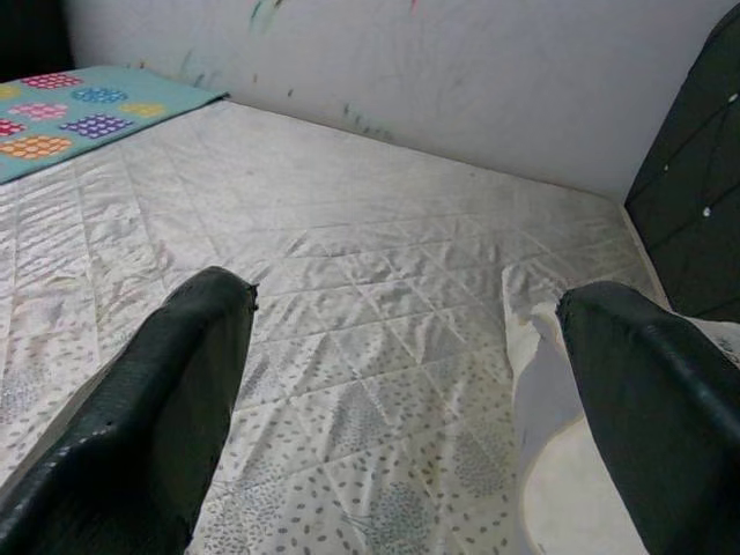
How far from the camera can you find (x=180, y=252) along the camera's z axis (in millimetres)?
769

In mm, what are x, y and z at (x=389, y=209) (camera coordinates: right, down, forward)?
(41, -134, 1015)

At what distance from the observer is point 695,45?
1060 mm

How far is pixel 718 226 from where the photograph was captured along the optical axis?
0.80 m

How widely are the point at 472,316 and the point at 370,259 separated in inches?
8.13

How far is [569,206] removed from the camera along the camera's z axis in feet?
3.87

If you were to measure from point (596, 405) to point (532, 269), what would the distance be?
0.86m

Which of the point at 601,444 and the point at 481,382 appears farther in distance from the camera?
the point at 481,382

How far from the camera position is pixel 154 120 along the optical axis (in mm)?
1204

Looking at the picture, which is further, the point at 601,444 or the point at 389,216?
the point at 389,216

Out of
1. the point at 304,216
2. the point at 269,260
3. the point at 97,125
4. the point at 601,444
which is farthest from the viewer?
the point at 97,125

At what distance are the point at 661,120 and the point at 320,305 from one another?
39.11 inches

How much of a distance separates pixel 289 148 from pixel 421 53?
434mm

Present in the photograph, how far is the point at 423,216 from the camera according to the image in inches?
39.97

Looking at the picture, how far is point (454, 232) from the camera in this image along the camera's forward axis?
0.98 m

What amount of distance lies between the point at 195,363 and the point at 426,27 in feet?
4.37

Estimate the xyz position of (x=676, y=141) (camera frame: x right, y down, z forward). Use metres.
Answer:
(0.676, -0.287, 1.038)

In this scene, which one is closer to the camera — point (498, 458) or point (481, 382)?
point (498, 458)

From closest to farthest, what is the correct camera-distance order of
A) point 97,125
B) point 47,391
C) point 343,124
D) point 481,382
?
point 47,391, point 481,382, point 97,125, point 343,124

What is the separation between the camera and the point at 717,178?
842 mm

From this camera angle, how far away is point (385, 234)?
0.93 meters

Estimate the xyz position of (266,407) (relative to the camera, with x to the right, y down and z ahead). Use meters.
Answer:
(-0.120, 0.157, 0.548)

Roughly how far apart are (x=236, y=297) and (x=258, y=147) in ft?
3.84
